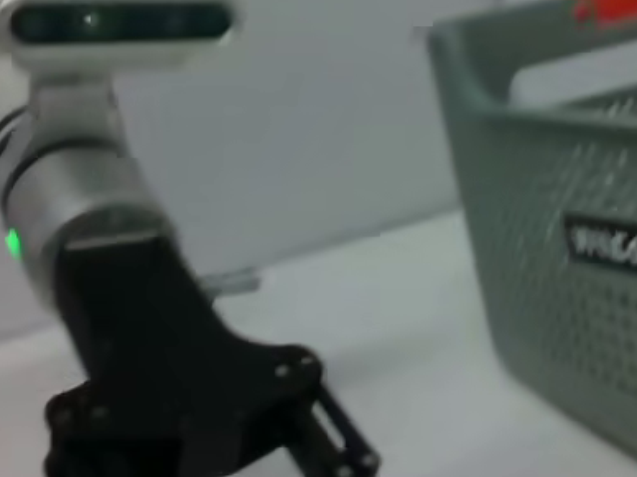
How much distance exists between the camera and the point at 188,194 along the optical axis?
32.93 inches

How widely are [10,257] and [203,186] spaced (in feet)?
0.534

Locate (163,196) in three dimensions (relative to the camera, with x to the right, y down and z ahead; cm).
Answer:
(-12.9, -3.5, 83.0)

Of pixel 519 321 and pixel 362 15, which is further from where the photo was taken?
pixel 362 15

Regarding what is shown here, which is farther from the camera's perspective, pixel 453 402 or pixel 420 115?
pixel 420 115

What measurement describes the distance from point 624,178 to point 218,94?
19.70 inches

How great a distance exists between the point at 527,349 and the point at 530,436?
0.048 meters

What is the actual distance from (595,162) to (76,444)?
22.2cm

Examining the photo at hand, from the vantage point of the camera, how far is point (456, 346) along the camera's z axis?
60.4 centimetres

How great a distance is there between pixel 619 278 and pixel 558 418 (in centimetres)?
11.2

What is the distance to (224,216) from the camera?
2.784 feet

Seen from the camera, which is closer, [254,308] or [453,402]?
[453,402]

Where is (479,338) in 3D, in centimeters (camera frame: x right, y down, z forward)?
(9.8, 6.1, 61.1)

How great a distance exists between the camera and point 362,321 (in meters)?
0.676

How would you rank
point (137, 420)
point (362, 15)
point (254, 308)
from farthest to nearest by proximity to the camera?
1. point (362, 15)
2. point (254, 308)
3. point (137, 420)

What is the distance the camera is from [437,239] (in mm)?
829

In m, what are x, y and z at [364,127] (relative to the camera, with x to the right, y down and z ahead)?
(0.041, -0.098, 0.874)

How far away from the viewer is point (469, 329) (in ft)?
2.052

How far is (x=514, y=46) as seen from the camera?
0.568 m

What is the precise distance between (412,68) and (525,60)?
1.026ft

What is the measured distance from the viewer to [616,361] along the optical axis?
429 mm

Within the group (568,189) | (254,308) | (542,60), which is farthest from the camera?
(254,308)

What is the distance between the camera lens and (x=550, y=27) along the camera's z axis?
57.6 centimetres
